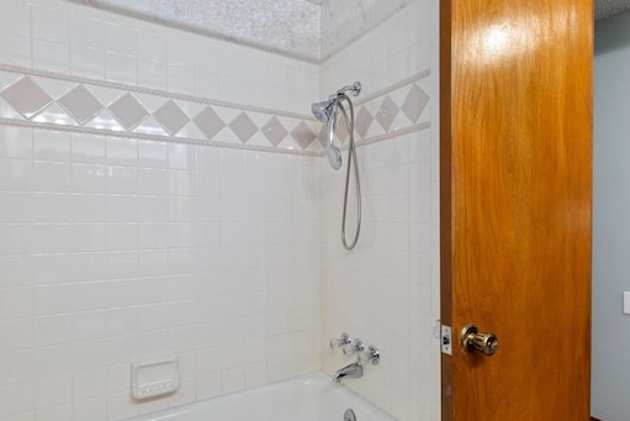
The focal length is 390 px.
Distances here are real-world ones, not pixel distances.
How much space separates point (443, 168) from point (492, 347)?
425mm

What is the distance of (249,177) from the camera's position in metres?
1.83

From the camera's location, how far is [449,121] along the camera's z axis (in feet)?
2.91

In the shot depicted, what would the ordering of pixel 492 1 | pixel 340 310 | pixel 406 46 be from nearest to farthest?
pixel 492 1 → pixel 406 46 → pixel 340 310

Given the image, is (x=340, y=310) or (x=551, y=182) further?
(x=340, y=310)

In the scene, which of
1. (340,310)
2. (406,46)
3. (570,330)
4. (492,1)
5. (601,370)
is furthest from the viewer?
(601,370)

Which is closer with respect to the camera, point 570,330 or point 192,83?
point 570,330

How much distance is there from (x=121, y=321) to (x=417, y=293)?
115 centimetres

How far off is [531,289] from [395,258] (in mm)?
553

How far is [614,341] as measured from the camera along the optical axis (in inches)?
85.5

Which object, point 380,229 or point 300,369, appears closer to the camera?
point 380,229

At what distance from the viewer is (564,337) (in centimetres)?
115

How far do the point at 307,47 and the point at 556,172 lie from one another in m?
1.33

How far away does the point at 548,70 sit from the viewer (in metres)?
1.11

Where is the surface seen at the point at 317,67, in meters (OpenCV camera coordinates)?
(0.02, -0.73, 2.02)

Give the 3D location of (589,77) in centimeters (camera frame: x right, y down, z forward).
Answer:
(88, -43, 124)

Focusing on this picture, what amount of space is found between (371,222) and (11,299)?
1340 mm

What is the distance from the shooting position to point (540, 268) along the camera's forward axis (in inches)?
42.4

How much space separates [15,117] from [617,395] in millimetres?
3157

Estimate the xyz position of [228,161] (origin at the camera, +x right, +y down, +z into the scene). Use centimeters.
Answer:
(-38, -22, 178)

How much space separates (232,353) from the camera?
5.85 ft

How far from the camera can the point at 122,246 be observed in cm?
157

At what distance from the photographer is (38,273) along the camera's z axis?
144cm
